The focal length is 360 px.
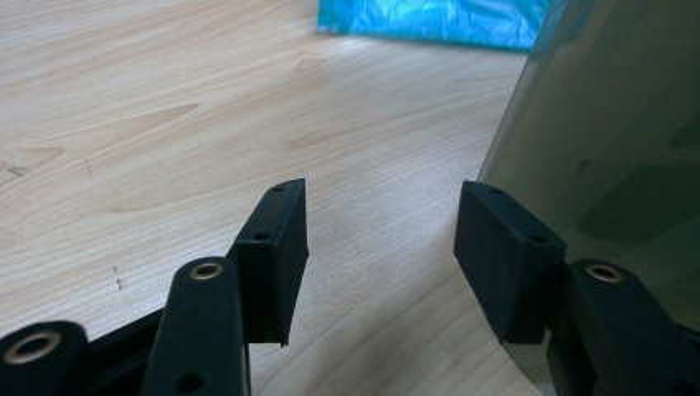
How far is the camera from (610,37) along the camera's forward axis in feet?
0.258

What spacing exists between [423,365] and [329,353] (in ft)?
0.124

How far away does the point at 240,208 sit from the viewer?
175mm

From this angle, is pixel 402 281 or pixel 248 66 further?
pixel 248 66

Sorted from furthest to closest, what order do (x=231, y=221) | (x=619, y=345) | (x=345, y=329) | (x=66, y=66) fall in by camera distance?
1. (x=66, y=66)
2. (x=231, y=221)
3. (x=345, y=329)
4. (x=619, y=345)

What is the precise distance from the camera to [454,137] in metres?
0.206

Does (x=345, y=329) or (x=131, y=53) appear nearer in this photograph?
(x=345, y=329)

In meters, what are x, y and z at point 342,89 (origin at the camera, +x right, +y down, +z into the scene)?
(-0.005, -0.067, 0.222)

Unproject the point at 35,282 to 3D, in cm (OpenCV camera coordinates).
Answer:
(-13.5, 3.6, 15.2)

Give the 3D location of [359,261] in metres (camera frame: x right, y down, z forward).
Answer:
(0.004, 0.029, 0.164)

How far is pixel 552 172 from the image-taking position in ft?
0.350

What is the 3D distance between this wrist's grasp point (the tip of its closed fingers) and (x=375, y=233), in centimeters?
6.2

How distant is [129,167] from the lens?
0.185 metres

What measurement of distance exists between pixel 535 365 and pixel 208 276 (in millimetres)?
116

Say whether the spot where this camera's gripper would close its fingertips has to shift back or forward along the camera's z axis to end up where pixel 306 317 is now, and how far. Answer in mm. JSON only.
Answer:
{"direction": "forward", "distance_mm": 39}

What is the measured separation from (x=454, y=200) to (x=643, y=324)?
0.429ft

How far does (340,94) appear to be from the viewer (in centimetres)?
22.0

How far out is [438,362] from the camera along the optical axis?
144mm

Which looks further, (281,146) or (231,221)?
(281,146)

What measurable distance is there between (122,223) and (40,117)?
0.304 feet

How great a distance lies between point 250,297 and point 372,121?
5.95 inches

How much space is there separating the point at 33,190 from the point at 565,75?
0.229 meters

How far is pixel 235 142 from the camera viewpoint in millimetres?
197

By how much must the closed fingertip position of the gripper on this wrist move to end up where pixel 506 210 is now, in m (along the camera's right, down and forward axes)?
(0.027, 0.001, -0.026)

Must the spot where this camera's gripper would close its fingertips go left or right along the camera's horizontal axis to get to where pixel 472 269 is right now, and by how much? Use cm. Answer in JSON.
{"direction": "right", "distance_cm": 2.4}

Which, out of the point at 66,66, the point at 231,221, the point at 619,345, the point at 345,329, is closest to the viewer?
the point at 619,345

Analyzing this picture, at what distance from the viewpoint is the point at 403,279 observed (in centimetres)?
16.1
